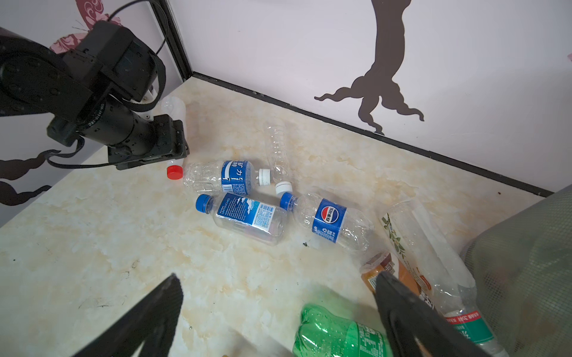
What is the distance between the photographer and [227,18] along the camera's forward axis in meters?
0.50

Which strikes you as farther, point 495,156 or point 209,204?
point 495,156

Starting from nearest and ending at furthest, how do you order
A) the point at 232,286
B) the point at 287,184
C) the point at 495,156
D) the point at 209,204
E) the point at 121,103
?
the point at 121,103
the point at 232,286
the point at 209,204
the point at 287,184
the point at 495,156

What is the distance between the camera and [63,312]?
0.31 metres

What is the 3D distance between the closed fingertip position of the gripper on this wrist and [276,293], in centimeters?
25.5

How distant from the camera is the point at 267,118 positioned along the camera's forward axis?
0.53 meters

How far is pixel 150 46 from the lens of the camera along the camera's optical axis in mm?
577

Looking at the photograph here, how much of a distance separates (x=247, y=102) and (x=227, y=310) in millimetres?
463

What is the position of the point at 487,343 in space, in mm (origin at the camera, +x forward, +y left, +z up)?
(235, -246, -191)

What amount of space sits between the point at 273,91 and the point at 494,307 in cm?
57.9

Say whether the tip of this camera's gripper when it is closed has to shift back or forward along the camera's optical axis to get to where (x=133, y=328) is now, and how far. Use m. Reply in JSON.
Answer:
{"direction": "back", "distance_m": 0.029}

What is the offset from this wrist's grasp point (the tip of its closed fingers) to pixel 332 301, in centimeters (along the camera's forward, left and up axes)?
(21.1, -8.6, -13.8)

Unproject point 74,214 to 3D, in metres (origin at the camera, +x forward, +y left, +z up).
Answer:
(0.398, 0.403, -0.084)

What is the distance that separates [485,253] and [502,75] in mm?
285

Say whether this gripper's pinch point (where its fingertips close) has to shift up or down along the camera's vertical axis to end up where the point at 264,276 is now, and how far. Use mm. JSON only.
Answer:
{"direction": "down", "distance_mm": 113}

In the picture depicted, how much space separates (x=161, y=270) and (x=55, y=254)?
0.660 ft

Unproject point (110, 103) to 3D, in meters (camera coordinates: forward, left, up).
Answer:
(0.240, 0.200, 0.074)

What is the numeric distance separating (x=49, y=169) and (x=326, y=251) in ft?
2.14

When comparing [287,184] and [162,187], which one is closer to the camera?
[287,184]

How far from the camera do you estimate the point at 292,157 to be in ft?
1.51

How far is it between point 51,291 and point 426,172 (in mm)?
711

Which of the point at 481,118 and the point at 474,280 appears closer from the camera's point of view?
the point at 474,280

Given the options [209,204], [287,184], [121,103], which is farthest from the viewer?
[287,184]

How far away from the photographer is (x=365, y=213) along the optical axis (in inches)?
14.97

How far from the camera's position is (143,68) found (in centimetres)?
25.0

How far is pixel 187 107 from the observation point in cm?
56.8

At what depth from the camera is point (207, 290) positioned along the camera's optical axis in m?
0.32
